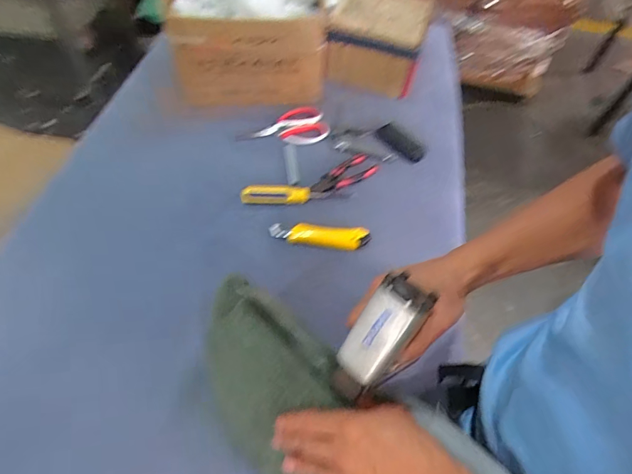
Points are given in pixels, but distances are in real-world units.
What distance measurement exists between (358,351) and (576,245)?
0.773 ft

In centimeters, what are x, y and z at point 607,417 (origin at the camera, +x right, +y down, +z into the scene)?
(17.2, 10.7, 22.9)

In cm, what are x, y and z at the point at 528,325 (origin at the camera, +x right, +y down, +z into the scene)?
(23.9, 9.9, 43.4)

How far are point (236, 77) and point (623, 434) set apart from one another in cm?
78.4

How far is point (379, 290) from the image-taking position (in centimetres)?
32.1

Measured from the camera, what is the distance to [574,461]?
0.262 meters

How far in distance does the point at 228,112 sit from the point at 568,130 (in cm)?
187.5

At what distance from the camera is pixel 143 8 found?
166.1cm

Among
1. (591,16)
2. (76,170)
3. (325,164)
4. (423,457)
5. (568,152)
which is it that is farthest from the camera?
(568,152)

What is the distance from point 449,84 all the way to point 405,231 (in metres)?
0.560

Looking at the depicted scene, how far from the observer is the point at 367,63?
0.810 m

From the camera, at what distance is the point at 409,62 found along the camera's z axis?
31.86 inches

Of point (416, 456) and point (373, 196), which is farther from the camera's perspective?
point (373, 196)

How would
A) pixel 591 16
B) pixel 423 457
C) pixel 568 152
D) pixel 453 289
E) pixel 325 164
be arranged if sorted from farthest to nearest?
pixel 568 152 > pixel 591 16 > pixel 325 164 > pixel 453 289 > pixel 423 457

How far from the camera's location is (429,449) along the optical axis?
0.996 ft

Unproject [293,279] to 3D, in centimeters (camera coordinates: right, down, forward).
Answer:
(-3.6, 7.0, 63.0)

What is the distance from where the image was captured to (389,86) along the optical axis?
0.819 meters

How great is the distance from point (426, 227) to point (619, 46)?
2193 mm

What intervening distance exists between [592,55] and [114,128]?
2.471m

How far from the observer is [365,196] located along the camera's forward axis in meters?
0.730

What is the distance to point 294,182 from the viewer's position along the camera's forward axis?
2.429 feet

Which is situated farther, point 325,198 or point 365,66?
point 365,66

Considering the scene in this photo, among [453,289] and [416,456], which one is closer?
[416,456]
